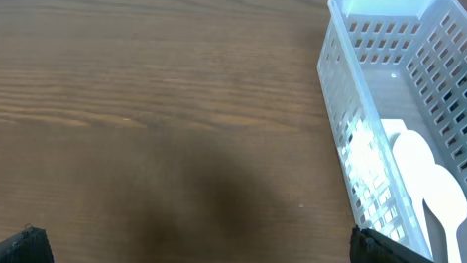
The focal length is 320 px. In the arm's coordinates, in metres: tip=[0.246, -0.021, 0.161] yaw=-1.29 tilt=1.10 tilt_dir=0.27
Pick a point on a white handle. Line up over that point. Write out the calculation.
White handle: pixel (453, 250)
Going straight down, the gripper lands: below the picture
Error right in the picture ≈ 0.214 m
Error up in the picture ≈ 0.051 m
Picture right, in the arm's axes = (cos(yaw), sin(yaw)) = (cos(-1.29), sin(-1.29)) = (0.277, -0.961)
Picture up, in the arm's axes = (-sin(yaw), cos(yaw)) = (0.961, 0.277)
Move = error right × picture right + error up × picture up = 0.214 × (0.277, -0.961) + 0.051 × (0.961, 0.277) = (0.108, -0.192) m
Goal = tip + move = (0.246, -0.021) + (0.108, -0.192) = (0.354, -0.213) m
Distance to move = √(0.108² + (-0.192)²) = 0.220 m
Lined up already (within 0.02 m)? 0.220 ≥ 0.02, so no
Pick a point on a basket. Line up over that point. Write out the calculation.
Basket: pixel (413, 67)
Going straight down, the gripper lands: below the picture
Error right in the picture ≈ 0.251 m
Error up in the picture ≈ 0.253 m
Picture right, in the arm's axes = (cos(yaw), sin(yaw)) = (cos(-1.29), sin(-1.29)) = (0.277, -0.961)
Picture up, in the arm's axes = (-sin(yaw), cos(yaw)) = (0.961, 0.277)
Move = error right × picture right + error up × picture up = 0.251 × (0.277, -0.961) + 0.253 × (0.961, 0.277) = (0.313, -0.171) m
Goal = tip + move = (0.246, -0.021) + (0.313, -0.171) = (0.559, -0.192) m
Distance to move = √(0.313² + (-0.171)²) = 0.357 m
Lined up already (within 0.02 m)? 0.357 ≥ 0.02, so no
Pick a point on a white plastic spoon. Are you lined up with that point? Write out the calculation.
White plastic spoon: pixel (446, 201)
Going straight down, the gripper lands: below the picture
Error right in the picture ≈ 0.224 m
Error up in the picture ≈ 0.092 m
Picture right, in the arm's axes = (cos(yaw), sin(yaw)) = (cos(-1.29), sin(-1.29)) = (0.277, -0.961)
Picture up, in the arm's axes = (-sin(yaw), cos(yaw)) = (0.961, 0.277)
Move = error right × picture right + error up × picture up = 0.224 × (0.277, -0.961) + 0.092 × (0.961, 0.277) = (0.150, -0.190) m
Goal = tip + move = (0.246, -0.021) + (0.150, -0.190) = (0.396, -0.211) m
Distance to move = √(0.150² + (-0.190)²) = 0.242 m
Lined up (within 0.02 m)? 0.242 ≥ 0.02, so no
